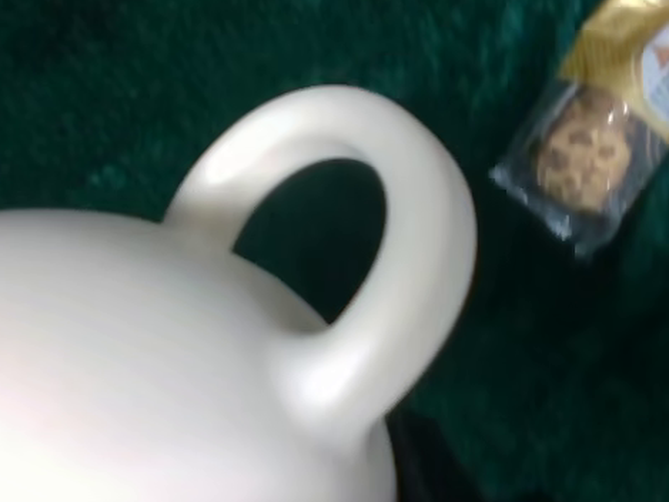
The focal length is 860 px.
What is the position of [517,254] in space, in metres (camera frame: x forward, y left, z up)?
(0.287, -0.061, -0.001)

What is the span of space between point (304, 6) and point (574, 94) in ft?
0.306

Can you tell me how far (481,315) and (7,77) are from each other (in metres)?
0.167

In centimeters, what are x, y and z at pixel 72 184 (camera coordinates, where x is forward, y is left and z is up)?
(27.0, 8.2, 2.1)

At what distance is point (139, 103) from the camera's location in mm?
272

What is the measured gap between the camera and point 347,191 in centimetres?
28.0

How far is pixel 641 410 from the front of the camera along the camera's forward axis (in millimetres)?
292

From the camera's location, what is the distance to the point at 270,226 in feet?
0.909

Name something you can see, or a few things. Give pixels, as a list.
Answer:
- teapot [83,372]

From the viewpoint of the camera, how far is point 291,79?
27.9 cm

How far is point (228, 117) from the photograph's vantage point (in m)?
0.276

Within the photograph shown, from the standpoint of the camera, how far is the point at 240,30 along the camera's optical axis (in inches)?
10.88

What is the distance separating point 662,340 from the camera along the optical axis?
11.53 inches

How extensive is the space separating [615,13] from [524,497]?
16.3cm

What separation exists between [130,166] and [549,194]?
137mm
